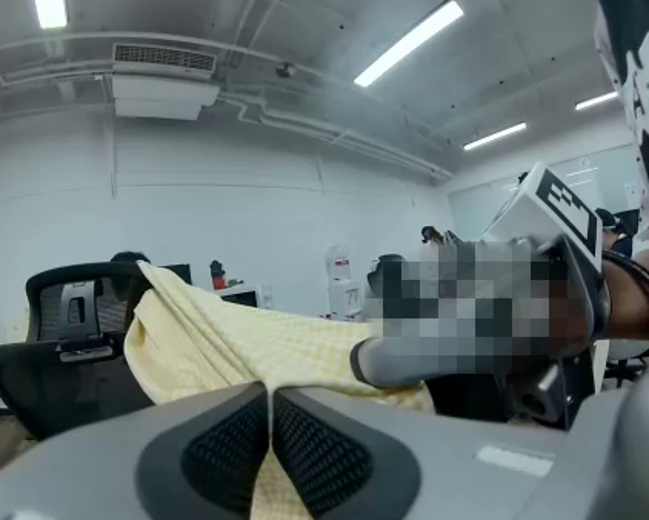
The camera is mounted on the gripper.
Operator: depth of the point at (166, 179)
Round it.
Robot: 198 cm from the camera.
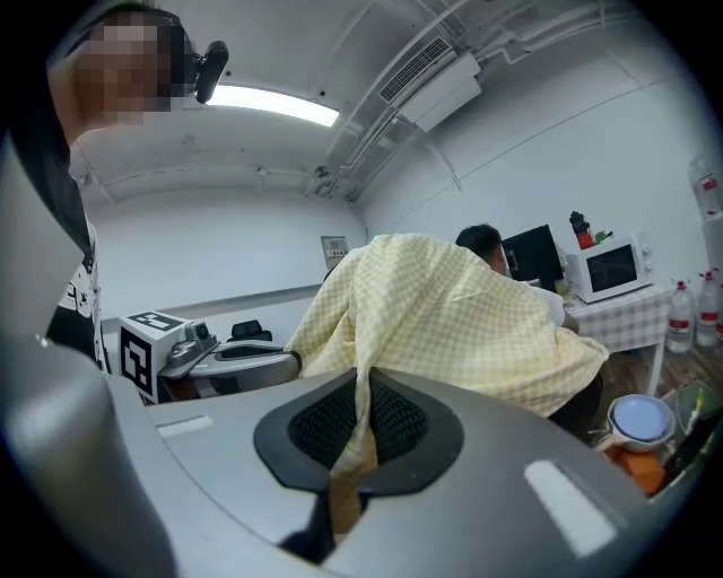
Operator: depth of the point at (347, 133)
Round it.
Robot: 188 cm from the camera.
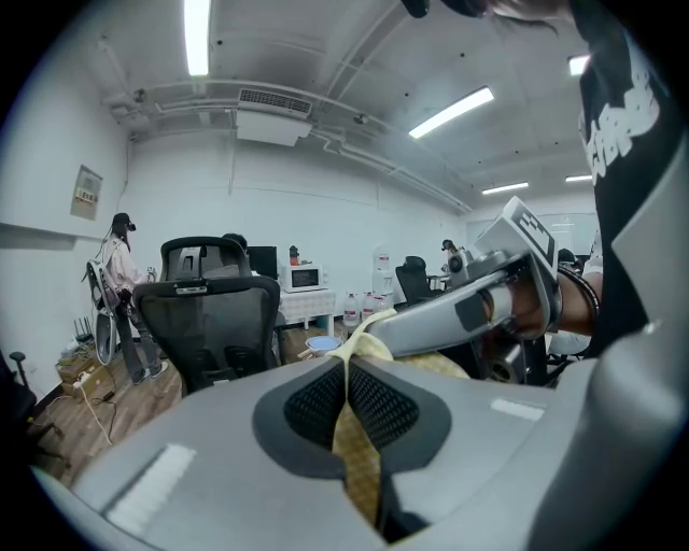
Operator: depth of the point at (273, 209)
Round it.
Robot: 222 cm from the camera.
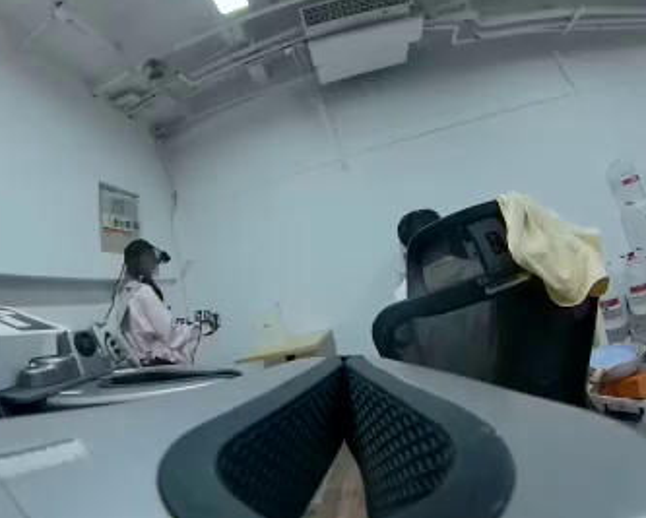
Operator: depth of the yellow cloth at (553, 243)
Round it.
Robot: 44 cm from the camera.
